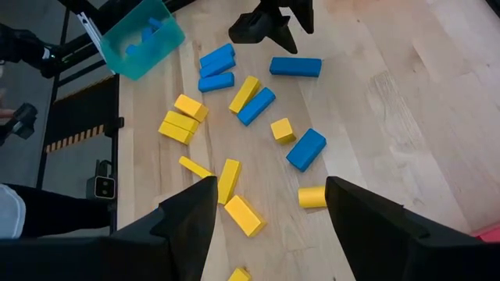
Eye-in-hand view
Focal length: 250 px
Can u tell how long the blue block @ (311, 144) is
Approx. 0.061 meters.
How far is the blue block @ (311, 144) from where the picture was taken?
Approx. 0.381 meters.
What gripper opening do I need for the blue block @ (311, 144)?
Approx. 0.033 meters.
